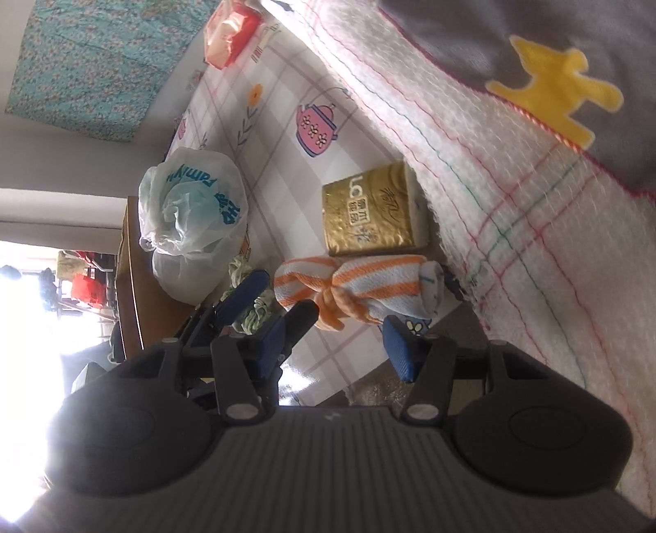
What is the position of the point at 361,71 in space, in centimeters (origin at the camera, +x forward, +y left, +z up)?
(18.6, -2.0, 12.1)

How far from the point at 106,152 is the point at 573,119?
2308 millimetres

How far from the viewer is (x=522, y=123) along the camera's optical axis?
0.370 feet

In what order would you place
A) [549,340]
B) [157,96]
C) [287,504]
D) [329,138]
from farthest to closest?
[157,96], [329,138], [549,340], [287,504]

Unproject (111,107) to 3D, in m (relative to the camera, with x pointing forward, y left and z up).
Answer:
(1.458, 1.428, 0.915)

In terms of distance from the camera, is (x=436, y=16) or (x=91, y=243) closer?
(x=436, y=16)

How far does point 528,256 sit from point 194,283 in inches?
15.24

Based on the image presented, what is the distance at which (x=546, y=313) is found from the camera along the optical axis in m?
0.108

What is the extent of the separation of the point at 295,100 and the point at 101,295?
239.0 cm

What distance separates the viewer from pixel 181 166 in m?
0.385

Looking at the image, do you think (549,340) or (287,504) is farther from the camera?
(549,340)

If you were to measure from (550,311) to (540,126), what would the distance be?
0.269 feet

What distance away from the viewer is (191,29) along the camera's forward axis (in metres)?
1.362

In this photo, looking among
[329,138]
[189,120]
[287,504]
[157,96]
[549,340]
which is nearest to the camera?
[287,504]

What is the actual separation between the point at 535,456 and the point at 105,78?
2213 millimetres

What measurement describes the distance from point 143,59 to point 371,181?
2.006 m

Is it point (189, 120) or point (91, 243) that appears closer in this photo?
point (189, 120)

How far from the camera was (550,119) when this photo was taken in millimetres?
104

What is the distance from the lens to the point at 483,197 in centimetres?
12.7

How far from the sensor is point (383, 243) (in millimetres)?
188

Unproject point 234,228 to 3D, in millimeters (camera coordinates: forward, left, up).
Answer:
(363, 119, 25)

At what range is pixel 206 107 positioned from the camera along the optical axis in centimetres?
53.1

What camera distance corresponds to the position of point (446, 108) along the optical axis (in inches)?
5.62
